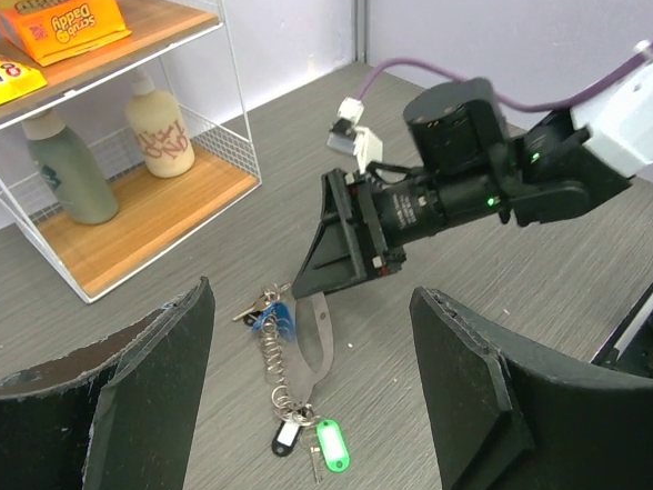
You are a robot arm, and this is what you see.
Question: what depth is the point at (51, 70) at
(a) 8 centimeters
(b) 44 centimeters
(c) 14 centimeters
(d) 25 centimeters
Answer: (b)

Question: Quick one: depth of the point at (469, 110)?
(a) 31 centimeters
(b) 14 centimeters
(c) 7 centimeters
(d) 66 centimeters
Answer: (a)

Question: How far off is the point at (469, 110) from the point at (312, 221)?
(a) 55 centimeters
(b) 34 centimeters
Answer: (b)

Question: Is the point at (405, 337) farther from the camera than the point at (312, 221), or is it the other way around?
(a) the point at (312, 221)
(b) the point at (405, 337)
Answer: (a)

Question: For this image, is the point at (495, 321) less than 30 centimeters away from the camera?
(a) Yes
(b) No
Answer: (b)

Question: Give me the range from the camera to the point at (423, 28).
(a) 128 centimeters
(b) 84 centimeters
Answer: (b)

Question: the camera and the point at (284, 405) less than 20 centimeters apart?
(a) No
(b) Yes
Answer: (a)

